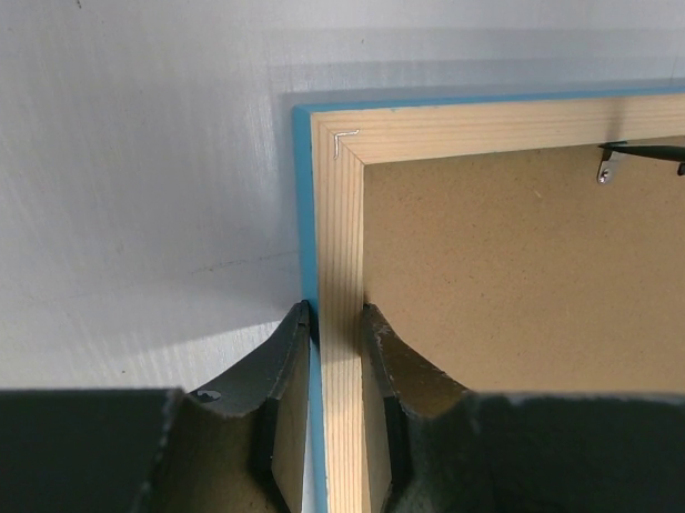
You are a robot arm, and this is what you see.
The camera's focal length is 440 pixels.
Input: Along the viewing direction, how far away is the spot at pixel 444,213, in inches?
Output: 5.7 in
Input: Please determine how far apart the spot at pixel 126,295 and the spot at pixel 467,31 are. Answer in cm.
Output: 13.3 cm
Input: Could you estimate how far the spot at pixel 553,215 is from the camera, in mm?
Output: 161 mm
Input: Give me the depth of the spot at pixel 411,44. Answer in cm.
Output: 13.1 cm
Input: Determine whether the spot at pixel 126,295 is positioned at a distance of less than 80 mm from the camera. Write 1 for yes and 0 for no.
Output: 0
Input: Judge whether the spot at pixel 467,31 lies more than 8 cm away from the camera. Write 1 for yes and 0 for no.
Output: 1
